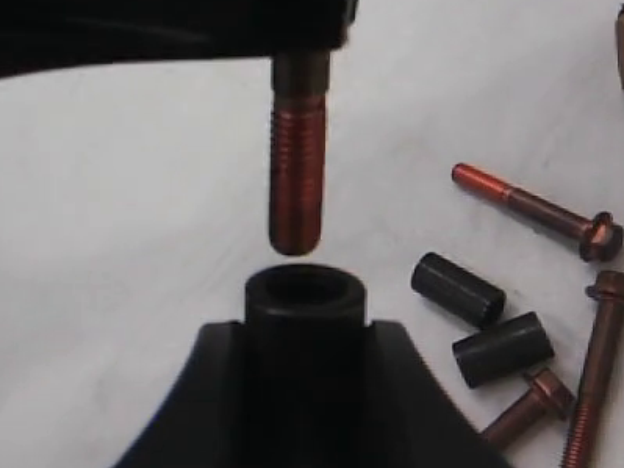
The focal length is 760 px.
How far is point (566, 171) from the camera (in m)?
0.32
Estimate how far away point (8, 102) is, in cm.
47.6
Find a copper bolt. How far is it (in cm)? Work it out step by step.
Location: (546, 399)
Endpoints: (507, 447), (558, 379)
Size in pixels = √((558 − 507)² + (447 − 379)²) = 85 px
Real size ≈ 3.1 cm
Depth = focal length × real size / size in pixels = 760 × 3.1 / 85 = 27.7 cm
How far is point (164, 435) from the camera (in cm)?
8.4
